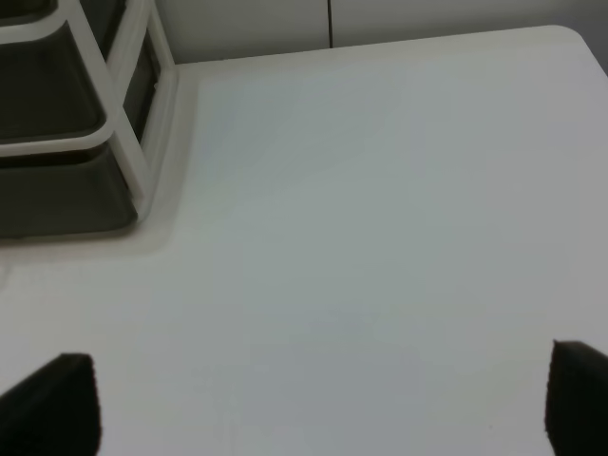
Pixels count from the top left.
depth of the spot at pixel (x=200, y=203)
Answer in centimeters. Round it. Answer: Approximately 50 centimeters.
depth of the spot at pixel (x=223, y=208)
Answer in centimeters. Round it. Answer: Approximately 49 centimeters.
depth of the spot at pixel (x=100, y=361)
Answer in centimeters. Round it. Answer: Approximately 41 centimeters.
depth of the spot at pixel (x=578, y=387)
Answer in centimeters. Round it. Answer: Approximately 11 centimeters.
